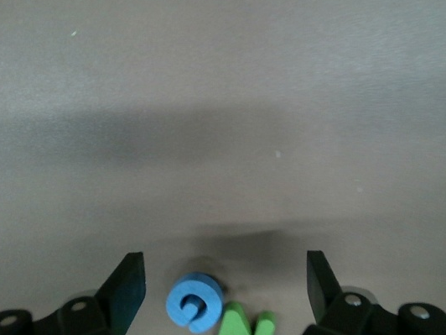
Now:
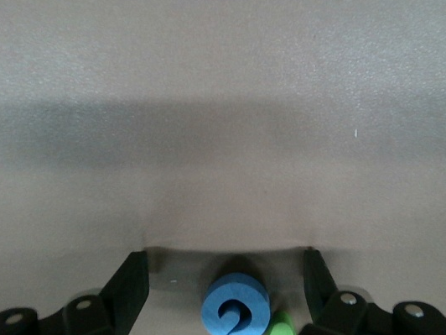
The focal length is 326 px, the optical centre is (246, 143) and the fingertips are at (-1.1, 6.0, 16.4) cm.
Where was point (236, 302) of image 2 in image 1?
[194, 296]
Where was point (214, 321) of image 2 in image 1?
[176, 311]
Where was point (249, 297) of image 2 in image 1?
[204, 292]
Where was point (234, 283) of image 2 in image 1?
[191, 281]
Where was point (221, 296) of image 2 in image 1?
[182, 291]
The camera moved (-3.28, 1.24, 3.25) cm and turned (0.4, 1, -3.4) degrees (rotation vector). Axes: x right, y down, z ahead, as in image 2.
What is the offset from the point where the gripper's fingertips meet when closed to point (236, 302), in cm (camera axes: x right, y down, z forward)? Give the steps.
Same point in image 1: (194, 296)
Lens distortion: small
Corrected for the turn = (194, 296) rotated by (-0.4, -1, 3.4) degrees = (179, 296)
Disparity in x = 179 − 236 = -57 px
Pixels from centre = 179 − 246 = -67 px
Depth = (focal length × move right − pixels from centre × move ahead) / disparity = (326 × (-3.28) − (-67) × 3.25) / (-57) = (-1069.28 − (-217.75)) / (-57) = -851.53 / (-57) = 14.9 cm
Right of the camera = (x − centre x) × depth / focal length = (236 − 246) × 14.9 / 326 = -0.5 cm
Down from the camera = (y − centre y) × depth / focal length = (302 − 143) × 14.9 / 326 = 7.3 cm
From the fingertips = (right, down, depth) − fingertips = (-0.5, 7.3, 14.9) − (-1.1, 6.0, 16.4) = (0.6, 1.3, -1.5) cm
Would the fingertips close on that exact spot? maybe
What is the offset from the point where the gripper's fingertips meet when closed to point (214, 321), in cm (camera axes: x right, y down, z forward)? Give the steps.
Same point in image 1: (176, 311)
Lens distortion: small
Corrected for the turn = (176, 311) rotated by (-0.4, -1, 3.4) degrees = (160, 310)
Disparity in x = 160 − 214 = -54 px
Pixels from centre = 160 − 246 = -86 px
Depth = (focal length × move right − pixels from centre × move ahead) / disparity = (326 × (-3.28) − (-86) × 3.25) / (-54) = (-1069.28 − (-279.5)) / (-54) = -789.78 / (-54) = 14.6 cm
Right of the camera = (x − centre x) × depth / focal length = (214 − 246) × 14.6 / 326 = -1.4 cm
Down from the camera = (y − centre y) × depth / focal length = (321 − 143) × 14.6 / 326 = 8.0 cm
From the fingertips = (right, down, depth) − fingertips = (-1.4, 8.0, 14.6) − (-1.1, 6.0, 16.4) = (-0.3, 2.0, -1.8) cm
Would the fingertips close on that exact spot? no
